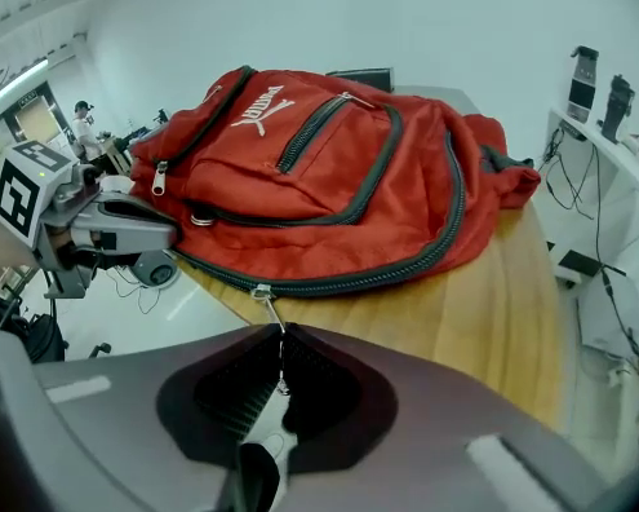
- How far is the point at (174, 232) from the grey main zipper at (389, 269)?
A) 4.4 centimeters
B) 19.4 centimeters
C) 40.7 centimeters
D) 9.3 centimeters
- B) 19.4 centimeters
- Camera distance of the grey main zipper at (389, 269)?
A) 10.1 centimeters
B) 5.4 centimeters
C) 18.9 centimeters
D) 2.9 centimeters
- A) 10.1 centimeters
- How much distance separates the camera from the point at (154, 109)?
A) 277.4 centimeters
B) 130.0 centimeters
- B) 130.0 centimeters
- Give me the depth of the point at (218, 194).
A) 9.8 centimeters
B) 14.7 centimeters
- B) 14.7 centimeters
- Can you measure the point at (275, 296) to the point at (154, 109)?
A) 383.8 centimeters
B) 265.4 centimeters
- B) 265.4 centimeters
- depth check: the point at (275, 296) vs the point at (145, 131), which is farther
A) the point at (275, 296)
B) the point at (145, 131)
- B) the point at (145, 131)
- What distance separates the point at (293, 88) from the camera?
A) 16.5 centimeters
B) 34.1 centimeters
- A) 16.5 centimeters
